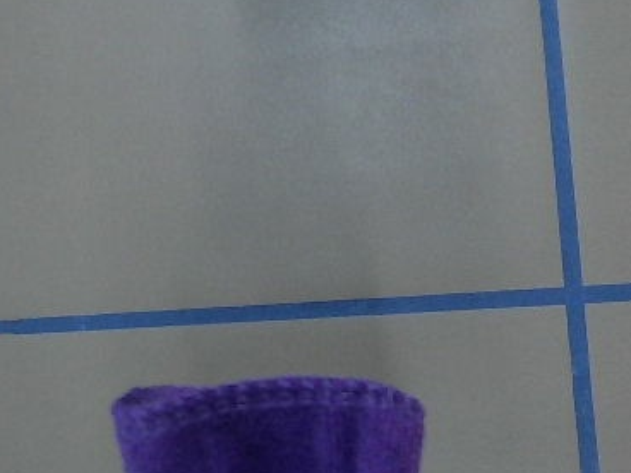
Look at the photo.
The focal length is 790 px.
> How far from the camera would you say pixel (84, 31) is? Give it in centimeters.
52 cm, roughly.
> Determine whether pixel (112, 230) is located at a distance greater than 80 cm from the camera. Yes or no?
No.
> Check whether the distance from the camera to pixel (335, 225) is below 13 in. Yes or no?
No.
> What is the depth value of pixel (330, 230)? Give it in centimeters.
The camera is 48 cm from pixel (330, 230).
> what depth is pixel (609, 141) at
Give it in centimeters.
It's roughly 48 cm from the lens.
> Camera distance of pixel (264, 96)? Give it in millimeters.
500 mm, roughly.
